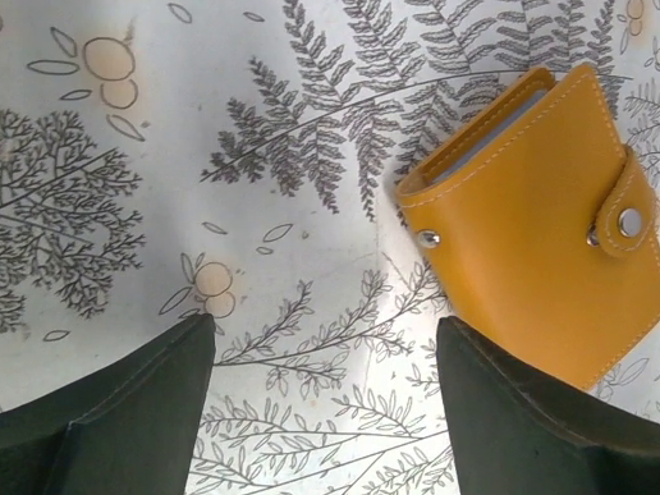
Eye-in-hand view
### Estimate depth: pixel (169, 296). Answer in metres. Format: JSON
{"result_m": 0.145}

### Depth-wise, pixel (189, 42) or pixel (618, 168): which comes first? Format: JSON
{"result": "pixel (189, 42)"}

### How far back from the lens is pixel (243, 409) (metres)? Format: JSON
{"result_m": 0.162}

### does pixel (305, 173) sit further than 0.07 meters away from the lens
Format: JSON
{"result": true}

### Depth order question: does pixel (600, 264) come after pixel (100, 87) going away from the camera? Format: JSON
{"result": true}

